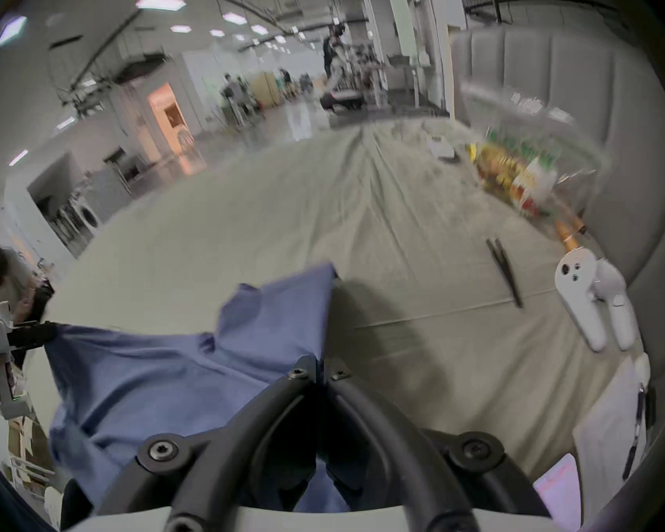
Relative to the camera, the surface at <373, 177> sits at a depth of 43 cm.
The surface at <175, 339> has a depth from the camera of 24 cm.
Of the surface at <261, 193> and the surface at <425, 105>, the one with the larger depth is the surface at <425, 105>.
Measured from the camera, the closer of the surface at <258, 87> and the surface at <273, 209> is the surface at <273, 209>.
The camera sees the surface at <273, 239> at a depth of 36 cm.
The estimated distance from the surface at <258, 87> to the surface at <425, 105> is 461 cm.
